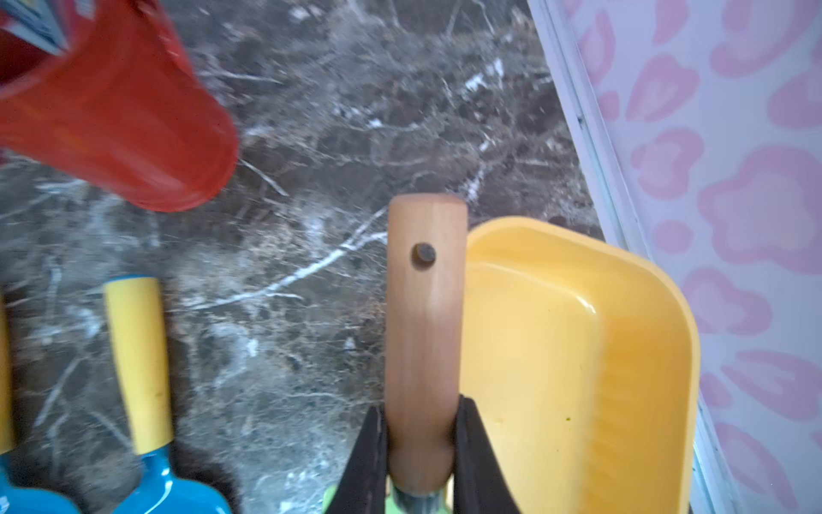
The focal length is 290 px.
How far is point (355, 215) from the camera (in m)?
0.226
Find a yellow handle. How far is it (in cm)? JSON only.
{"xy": [132, 295], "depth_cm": 17.9}
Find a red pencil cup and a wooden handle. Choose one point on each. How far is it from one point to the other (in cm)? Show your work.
Red pencil cup: pixel (109, 111), depth ≈ 12.8 cm
Wooden handle: pixel (426, 218), depth ≈ 7.5 cm
Offset in the image plane ≈ 14.7 cm
Depth offset = 12.8 - 7.5 = 5.3 cm
Straight-line distance = sqrt(offset in the image plane^2 + depth offset^2) = sqrt(14.7^2 + 5.3^2) = 15.6 cm
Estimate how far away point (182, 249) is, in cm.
20.7
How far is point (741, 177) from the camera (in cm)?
23.0
